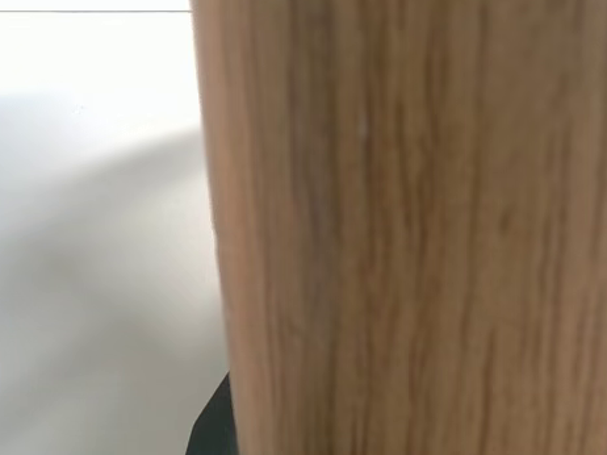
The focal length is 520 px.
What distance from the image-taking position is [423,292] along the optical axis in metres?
0.056

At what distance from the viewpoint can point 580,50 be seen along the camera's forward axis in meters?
0.050

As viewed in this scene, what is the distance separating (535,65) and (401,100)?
1.3cm

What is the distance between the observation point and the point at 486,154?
0.174 feet

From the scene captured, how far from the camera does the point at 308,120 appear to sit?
0.054 metres

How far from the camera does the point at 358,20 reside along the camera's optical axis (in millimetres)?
51

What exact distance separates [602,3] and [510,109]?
0.012 m

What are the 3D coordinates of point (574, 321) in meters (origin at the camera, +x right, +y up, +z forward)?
(0.030, -0.010, 0.055)

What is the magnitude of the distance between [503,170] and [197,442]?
0.052 metres

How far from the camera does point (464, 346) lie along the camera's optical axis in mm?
57

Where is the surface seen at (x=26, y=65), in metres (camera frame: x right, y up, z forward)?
(-0.139, 0.081, 0.270)

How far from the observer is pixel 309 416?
0.061 metres

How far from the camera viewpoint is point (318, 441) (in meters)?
0.060

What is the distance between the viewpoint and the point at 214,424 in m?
0.071

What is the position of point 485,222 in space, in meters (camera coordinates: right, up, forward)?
(0.019, 0.000, 0.054)
